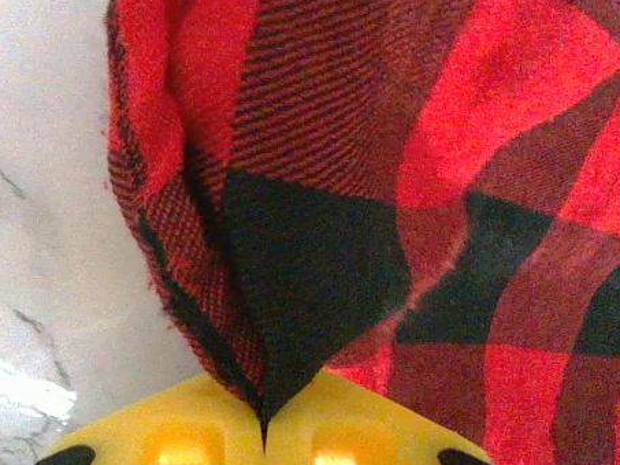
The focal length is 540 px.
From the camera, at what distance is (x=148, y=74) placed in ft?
0.24

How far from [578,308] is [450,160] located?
0.243 ft

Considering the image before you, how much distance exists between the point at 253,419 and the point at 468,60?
0.09m

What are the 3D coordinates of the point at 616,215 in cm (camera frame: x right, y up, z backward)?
(8.6, 0.5, -15.8)

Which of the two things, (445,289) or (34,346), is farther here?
(445,289)

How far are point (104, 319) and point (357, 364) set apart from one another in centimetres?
5.8

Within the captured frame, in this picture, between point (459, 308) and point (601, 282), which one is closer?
point (459, 308)

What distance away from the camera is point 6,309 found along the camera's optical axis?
9.7cm

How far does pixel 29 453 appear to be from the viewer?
108mm

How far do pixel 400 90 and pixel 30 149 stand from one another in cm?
7.2

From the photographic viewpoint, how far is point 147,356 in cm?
11.4

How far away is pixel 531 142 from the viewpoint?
0.14 m

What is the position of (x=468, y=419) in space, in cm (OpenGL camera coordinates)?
(4.3, -5.1, -15.0)

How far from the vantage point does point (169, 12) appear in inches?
2.99

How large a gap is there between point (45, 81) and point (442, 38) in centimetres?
7.9

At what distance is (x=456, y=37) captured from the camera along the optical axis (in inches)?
4.57

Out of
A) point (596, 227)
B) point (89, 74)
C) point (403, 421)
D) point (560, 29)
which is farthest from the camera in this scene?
point (596, 227)

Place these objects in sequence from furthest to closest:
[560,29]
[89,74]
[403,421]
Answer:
[560,29]
[89,74]
[403,421]

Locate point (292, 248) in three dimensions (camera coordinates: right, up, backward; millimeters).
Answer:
(-3, -2, -80)

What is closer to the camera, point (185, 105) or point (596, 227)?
point (185, 105)

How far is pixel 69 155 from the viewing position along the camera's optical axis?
0.311ft

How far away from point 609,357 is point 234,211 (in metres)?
0.15

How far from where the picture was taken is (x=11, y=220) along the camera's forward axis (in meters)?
0.09
